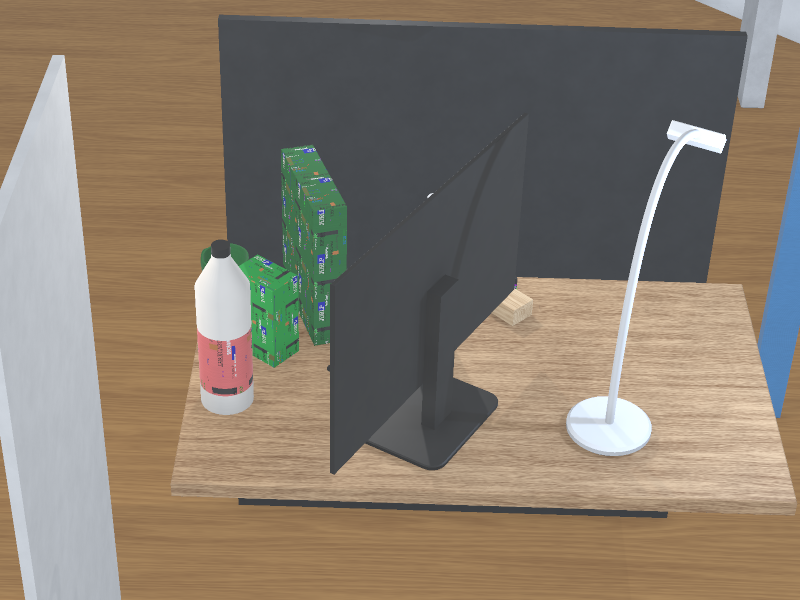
<question>distance from camera to the spot at (102, 387) in feet? Just the number.</question>
<answer>13.9</answer>
<question>From the camera's point of view, is the box seen at (312, 235) more than 5ft away? Answer yes or no.</question>
<answer>Yes</answer>
<question>Taking depth into account, what's the distance between the monitor seen at (425, 314) and the bottle seen at (224, 334) in feet? Just the number.</question>
<answer>1.1</answer>
<question>For the spot at (85, 325) and the bottle seen at (224, 334), which is farther from the camera?</question>
<answer>spot at (85, 325)</answer>
<question>Of the monitor seen at (425, 314) and the spot at (523, 72), which has the smaller depth?</question>
<answer>monitor seen at (425, 314)</answer>
